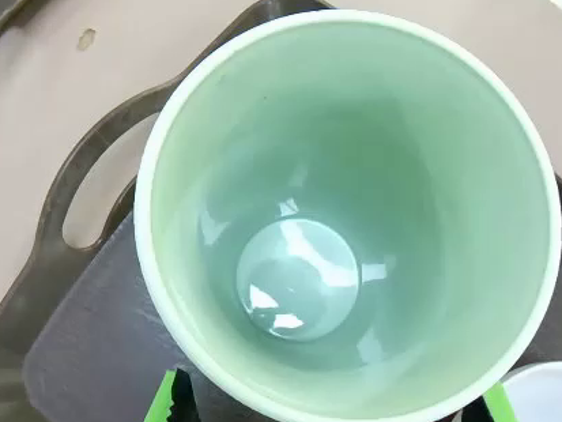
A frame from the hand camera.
How far off is the pale green tumbler at pixel 346,165 from whoever took this picture?
Answer: 17.0 cm
Of the two, the spot at pixel 192,335 and the spot at pixel 423,332, which one is farther back?
Answer: the spot at pixel 423,332
Using depth, how far is the pale green tumbler at pixel 346,165 from the spot at pixel 423,332?
Answer: 6.4 cm
Estimate the camera's range to the spot at pixel 255,153.
Answer: 15.5 cm
